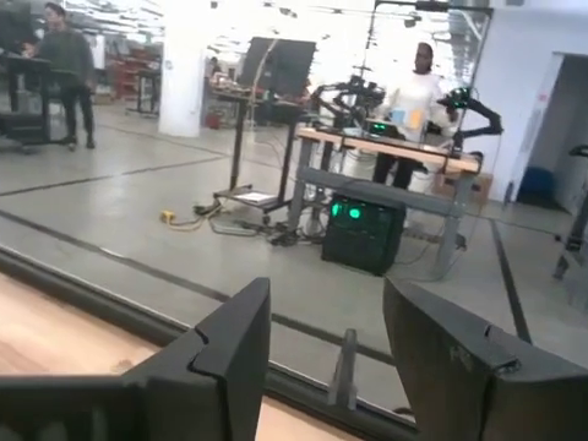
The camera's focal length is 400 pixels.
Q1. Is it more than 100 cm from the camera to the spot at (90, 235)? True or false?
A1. true

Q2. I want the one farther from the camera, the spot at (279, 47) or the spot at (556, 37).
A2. the spot at (556, 37)

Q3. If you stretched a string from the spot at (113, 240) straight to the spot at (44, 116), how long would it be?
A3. 272 cm

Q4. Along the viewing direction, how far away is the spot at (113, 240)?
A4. 259 cm

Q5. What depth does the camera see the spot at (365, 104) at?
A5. 311 cm

